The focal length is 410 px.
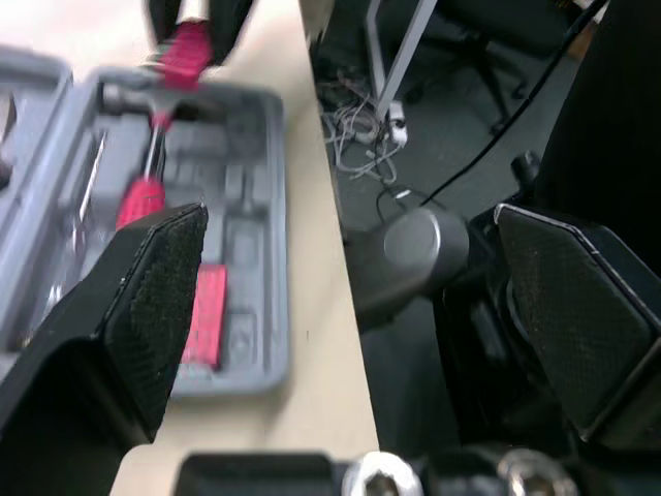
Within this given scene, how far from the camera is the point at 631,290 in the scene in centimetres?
6.0

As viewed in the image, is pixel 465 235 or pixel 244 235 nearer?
pixel 244 235

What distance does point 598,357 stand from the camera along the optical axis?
0.07 meters

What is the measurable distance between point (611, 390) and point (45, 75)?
0.30 metres

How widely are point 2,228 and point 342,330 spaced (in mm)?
166

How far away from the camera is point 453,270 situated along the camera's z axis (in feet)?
1.42

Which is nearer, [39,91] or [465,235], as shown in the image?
[39,91]

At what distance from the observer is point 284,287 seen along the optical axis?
0.20 metres

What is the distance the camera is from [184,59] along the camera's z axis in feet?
0.65

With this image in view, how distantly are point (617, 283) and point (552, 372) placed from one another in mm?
24

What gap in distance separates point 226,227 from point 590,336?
0.613 feet

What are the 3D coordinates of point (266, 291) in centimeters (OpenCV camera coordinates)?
(-3.2, 2.1, 20.1)

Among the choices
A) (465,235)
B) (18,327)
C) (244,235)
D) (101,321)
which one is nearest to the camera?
(101,321)

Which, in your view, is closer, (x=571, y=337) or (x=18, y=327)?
(x=571, y=337)

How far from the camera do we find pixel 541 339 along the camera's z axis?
81 mm

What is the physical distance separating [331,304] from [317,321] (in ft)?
0.04

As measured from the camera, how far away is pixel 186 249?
86mm

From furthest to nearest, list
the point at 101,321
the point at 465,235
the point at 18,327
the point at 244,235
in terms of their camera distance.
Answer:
the point at 465,235 → the point at 244,235 → the point at 18,327 → the point at 101,321

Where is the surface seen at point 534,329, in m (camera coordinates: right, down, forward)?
(0.042, 0.017, 0.084)

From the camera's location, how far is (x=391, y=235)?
472mm

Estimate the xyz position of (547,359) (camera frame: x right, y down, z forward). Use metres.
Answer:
(0.042, 0.022, 0.079)

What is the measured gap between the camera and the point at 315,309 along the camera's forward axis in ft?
0.70

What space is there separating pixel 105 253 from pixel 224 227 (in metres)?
0.16
